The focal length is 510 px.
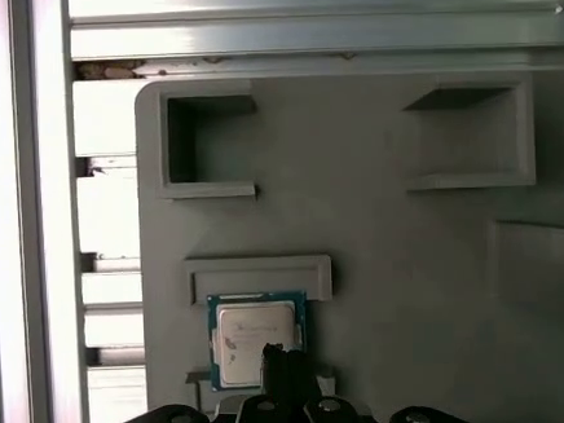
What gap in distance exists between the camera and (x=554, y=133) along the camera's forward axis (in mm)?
212

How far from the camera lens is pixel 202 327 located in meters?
0.207

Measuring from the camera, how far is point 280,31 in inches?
8.39

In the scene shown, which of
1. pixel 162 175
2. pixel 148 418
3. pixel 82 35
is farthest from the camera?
pixel 82 35

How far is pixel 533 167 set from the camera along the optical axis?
0.564ft

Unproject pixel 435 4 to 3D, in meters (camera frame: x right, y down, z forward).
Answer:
(0.064, -0.087, 0.216)

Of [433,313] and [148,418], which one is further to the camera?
[433,313]

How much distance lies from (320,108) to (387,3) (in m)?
0.055

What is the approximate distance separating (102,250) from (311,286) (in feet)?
0.290

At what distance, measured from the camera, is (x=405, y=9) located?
21.5 cm

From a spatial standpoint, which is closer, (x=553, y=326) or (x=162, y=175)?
(x=162, y=175)

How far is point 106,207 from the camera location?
0.212 m

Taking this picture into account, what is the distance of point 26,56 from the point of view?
0.209m

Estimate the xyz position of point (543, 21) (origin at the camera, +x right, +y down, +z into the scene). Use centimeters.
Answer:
(11.1, -8.0, 21.8)

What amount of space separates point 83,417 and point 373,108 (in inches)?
6.96

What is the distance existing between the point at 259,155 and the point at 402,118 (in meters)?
0.060

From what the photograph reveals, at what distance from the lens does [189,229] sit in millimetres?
206

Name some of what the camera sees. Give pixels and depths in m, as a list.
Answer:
- flat grey plastic fixture plate [410, 289]: 0.211 m
- cpu [245, 330]: 0.195 m
